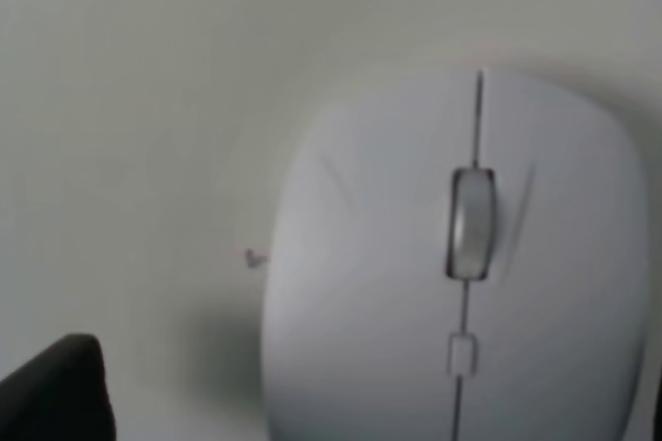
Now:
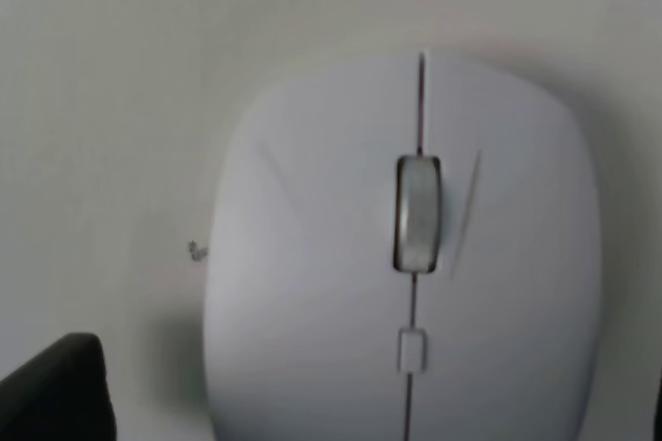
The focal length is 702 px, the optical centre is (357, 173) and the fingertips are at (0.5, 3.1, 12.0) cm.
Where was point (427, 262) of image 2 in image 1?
[479, 270]
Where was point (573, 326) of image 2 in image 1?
[622, 332]
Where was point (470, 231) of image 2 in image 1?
[522, 240]
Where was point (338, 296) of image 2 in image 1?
[393, 300]
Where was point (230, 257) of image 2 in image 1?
[289, 261]
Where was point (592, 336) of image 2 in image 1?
[639, 340]
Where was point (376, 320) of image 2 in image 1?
[430, 324]
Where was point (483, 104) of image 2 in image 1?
[538, 118]
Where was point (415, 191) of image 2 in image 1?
[470, 202]
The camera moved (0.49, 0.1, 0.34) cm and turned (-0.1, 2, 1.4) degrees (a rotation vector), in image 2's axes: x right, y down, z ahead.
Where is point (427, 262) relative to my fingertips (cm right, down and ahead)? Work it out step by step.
Same point in image 1: (479, 270)
Lens distortion: small
Corrected for the turn = (479, 270) rotated by (0.1, -2, -1.4) degrees = (456, 266)
Disparity in x = 456 − 427 = 29 px
Pixels from centre = 456 − 357 = 99 px
Depth = (focal length × move right − pixels from centre × move ahead) ÷ disparity = (702 × 0.49 − 99 × 0.34) ÷ 29 = (343.98 − 33.66) ÷ 29 = 310.32 ÷ 29 = 10.7 cm
Right of the camera = (x − centre x) × depth ÷ focal length = (427 − 357) × 10.7 ÷ 702 = 1.1 cm
Down from the camera = (y − centre y) × depth ÷ focal length = (262 − 173) × 10.7 ÷ 702 = 1.4 cm
From the fingertips = (right, down, depth) − fingertips = (1.1, 1.4, 10.7) − (0.5, 3.1, 12.0) = (0.6, -1.7, -1.3) cm
Between the fingers? no
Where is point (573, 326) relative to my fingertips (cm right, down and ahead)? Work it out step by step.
Same point in image 1: (622, 332)
Lens distortion: small
Corrected for the turn = (622, 332) rotated by (0.1, -2, -1.4) degrees = (598, 323)
Disparity in x = 598 − 573 = 25 px
Pixels from centre = 598 − 357 = 241 px
Depth = (focal length × move right − pixels from centre × move ahead) ÷ disparity = (702 × 0.49 − 241 × 0.34) ÷ 25 = (343.98 − 81.94) ÷ 25 = 262.04 ÷ 25 = 10.5 cm
Right of the camera = (x − centre x) × depth ÷ focal length = (573 − 357) × 10.5 ÷ 702 = 3.2 cm
Down from the camera = (y − centre y) × depth ÷ focal length = (326 − 173) × 10.5 ÷ 702 = 2.3 cm
From the fingertips = (right, down, depth) − fingertips = (3.2, 2.3, 10.5) − (0.5, 3.1, 12.0) = (2.7, -0.8, -1.5) cm
Between the fingers? maybe
